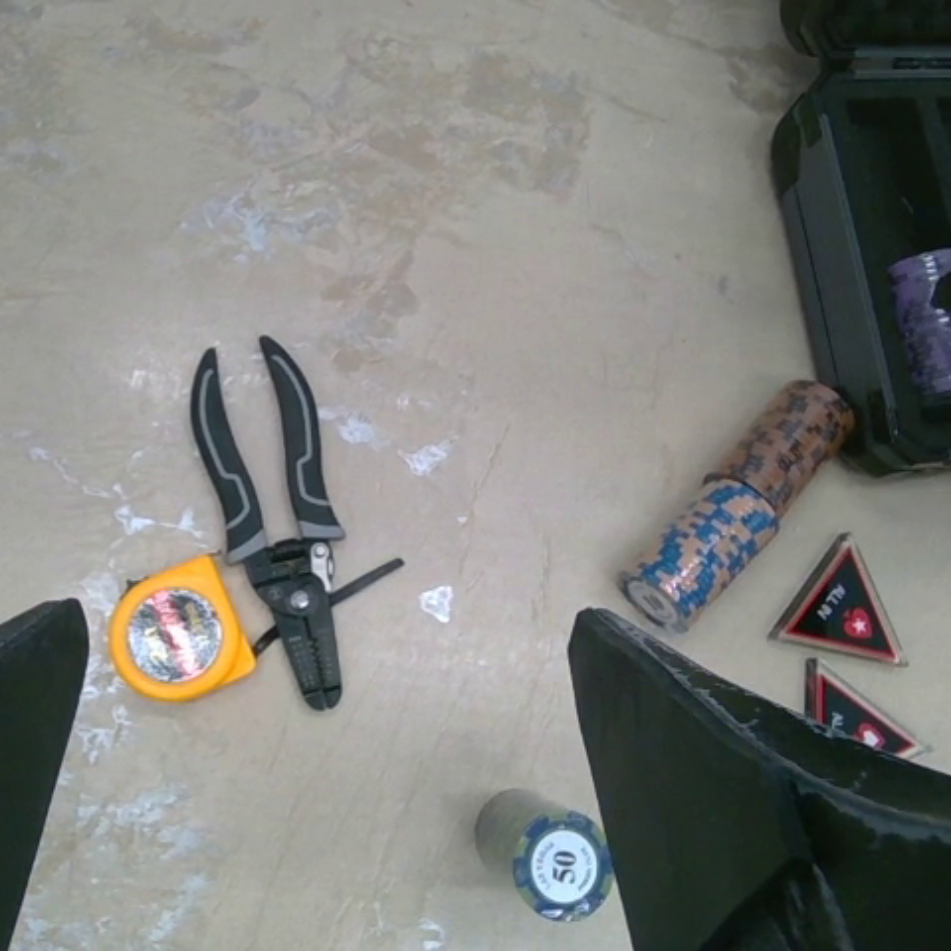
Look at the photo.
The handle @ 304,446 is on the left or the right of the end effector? Left for the handle @ 304,446.
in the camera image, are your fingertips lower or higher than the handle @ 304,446 The fingertips are lower in the camera image.
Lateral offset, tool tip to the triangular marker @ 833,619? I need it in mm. Looks like 237 mm to the right.
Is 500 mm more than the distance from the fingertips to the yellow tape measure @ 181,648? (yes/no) Yes
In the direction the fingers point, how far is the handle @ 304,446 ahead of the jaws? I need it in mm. Around 201 mm to go.
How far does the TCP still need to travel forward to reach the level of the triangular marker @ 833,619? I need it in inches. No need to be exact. 6 in in the pointing direction.
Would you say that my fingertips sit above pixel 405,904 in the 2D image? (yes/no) Yes.
